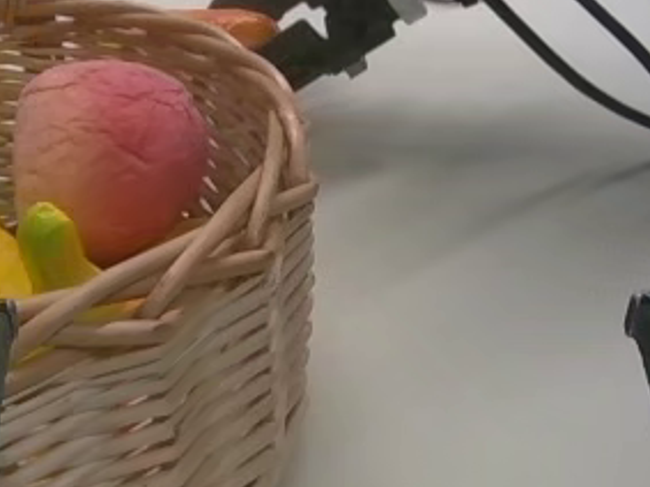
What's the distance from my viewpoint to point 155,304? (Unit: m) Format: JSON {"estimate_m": 0.17}
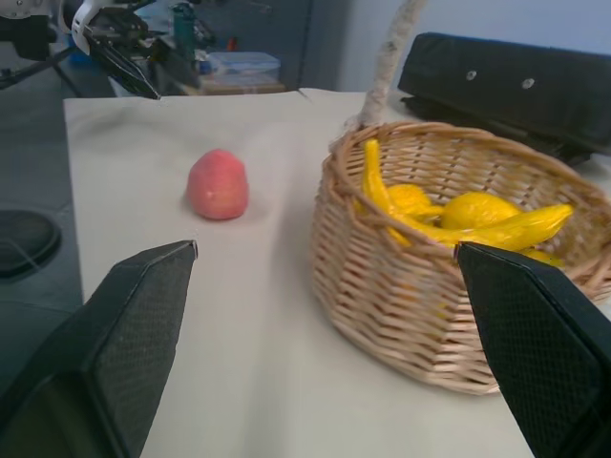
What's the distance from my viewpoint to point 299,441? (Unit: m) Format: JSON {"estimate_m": 0.20}
